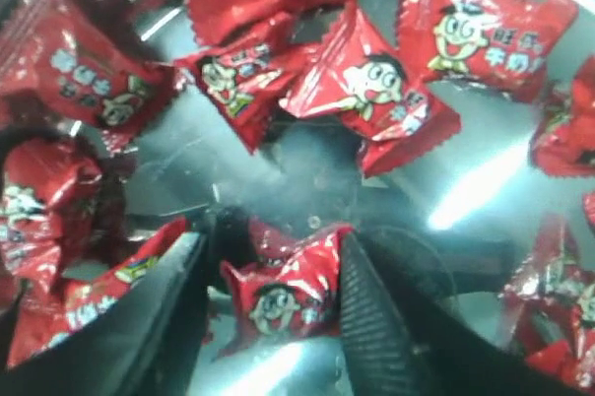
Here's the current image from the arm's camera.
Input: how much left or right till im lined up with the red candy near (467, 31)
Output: 4.2 cm to the right
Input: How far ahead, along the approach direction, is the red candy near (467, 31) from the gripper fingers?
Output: 0.7 cm
